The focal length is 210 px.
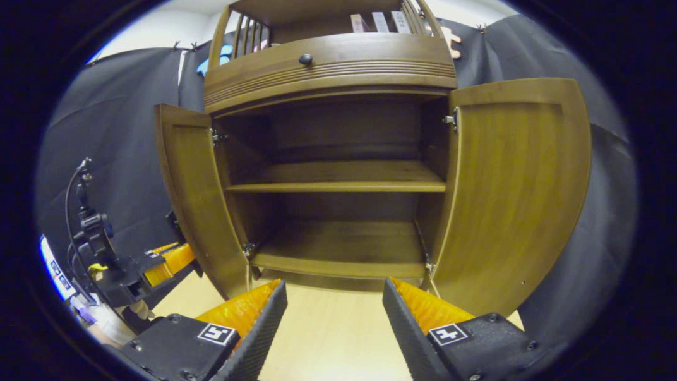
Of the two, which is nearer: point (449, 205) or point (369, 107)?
point (449, 205)

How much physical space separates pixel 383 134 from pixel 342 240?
43.7 centimetres

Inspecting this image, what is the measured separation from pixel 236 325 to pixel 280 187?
1.293ft

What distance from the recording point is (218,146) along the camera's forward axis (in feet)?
1.386

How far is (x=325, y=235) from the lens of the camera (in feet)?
2.333

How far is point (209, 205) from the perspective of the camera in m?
0.388

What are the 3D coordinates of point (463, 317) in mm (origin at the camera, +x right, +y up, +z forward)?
(68, -74, 70)

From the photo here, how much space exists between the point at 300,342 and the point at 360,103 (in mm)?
838

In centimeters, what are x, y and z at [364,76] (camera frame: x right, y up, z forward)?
(4.8, 23.7, 31.0)

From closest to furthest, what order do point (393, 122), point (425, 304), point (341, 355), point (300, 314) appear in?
point (425, 304) < point (341, 355) < point (300, 314) < point (393, 122)

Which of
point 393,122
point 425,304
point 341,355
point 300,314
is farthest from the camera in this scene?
point 393,122

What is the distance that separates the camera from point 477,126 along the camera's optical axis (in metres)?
0.230

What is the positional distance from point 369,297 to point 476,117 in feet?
1.884

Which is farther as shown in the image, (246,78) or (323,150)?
(323,150)

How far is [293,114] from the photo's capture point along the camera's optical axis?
0.682 meters

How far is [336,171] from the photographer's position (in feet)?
1.777

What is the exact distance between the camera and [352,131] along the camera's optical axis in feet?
2.221

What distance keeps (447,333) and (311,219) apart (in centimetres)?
80.2

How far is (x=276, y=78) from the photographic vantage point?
13.24 inches

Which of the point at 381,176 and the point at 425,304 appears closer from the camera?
the point at 425,304

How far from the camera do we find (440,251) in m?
0.385

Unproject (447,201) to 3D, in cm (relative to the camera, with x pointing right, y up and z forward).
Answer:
(22.1, -2.3, 36.6)

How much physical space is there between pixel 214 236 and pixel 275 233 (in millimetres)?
356
